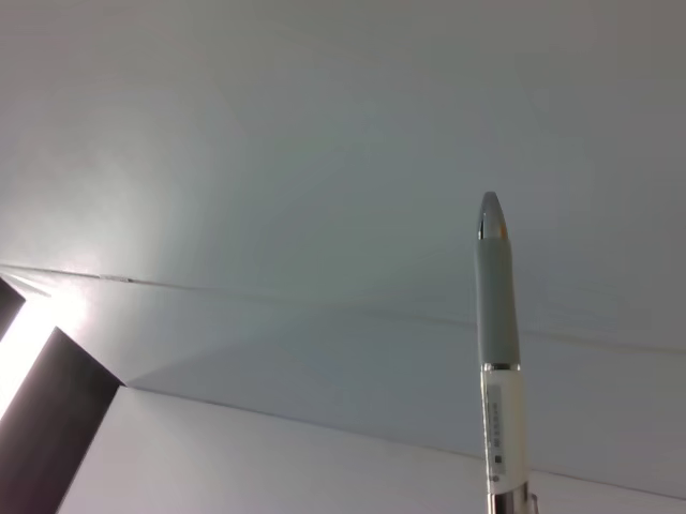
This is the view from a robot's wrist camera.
how far between the surface at (x=180, y=190) and the surface at (x=450, y=403)
(Unit: mm) Number only. 421
please estimate depth for the surface at (x=133, y=153)
(Unit: mm) Number only. 555
Estimate the true distance between the surface at (x=524, y=16) and the surface at (x=109, y=426). (Unit: mm) Number only. 969
What's farther from the viewpoint: the surface at (x=667, y=233) or the surface at (x=524, y=16)? surface at (x=667, y=233)
Where along the depth axis is the surface at (x=180, y=190), counting from the camera? (Unit: mm) Number only. 579
depth from camera for the surface at (x=109, y=426)
(Unit: mm) Number only. 1079
If I'm looking through this camera, how far away is the surface at (x=251, y=93)? (Unit: mm) Number only. 453
